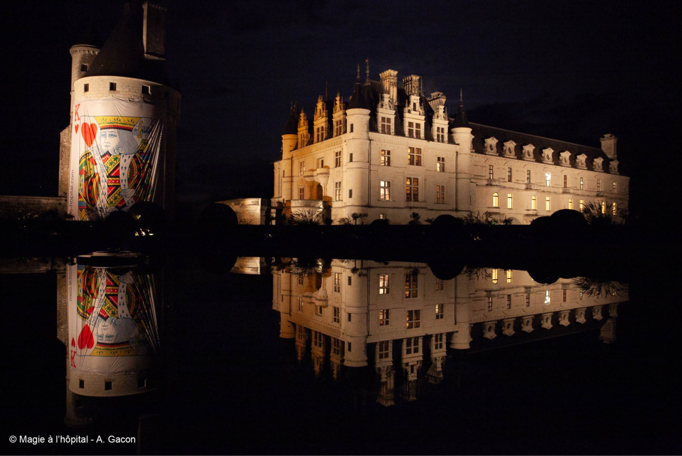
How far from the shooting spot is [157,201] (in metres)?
32.9

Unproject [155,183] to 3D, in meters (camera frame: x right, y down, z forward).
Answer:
(-12.59, -3.03, 32.38)

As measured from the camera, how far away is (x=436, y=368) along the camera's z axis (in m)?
4.29

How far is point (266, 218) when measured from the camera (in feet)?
111

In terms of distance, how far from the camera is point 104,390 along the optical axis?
12.0 feet

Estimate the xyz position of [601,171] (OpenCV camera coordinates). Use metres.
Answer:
(30.02, -6.55, 54.88)

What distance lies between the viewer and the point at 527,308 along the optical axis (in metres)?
7.66

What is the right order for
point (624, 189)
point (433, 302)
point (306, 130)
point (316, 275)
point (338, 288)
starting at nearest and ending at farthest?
point (433, 302) → point (338, 288) → point (316, 275) → point (306, 130) → point (624, 189)

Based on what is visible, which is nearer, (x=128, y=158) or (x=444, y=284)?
(x=444, y=284)

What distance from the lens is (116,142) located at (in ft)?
101

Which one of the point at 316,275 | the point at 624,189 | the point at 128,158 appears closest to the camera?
the point at 316,275

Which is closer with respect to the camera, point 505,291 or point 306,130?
point 505,291

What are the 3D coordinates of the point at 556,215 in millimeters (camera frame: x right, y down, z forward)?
(8552, -498, 18891)

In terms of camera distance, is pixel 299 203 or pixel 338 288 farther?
pixel 299 203

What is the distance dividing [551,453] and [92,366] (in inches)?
146

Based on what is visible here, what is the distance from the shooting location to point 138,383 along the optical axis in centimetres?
391

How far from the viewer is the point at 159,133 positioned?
32844mm

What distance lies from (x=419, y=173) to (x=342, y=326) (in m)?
32.9

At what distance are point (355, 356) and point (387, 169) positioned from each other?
32.1 m

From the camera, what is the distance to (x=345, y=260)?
1677 cm

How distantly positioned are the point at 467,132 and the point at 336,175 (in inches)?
497

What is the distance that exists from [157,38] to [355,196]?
1941 centimetres

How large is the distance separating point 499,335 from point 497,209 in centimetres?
4114
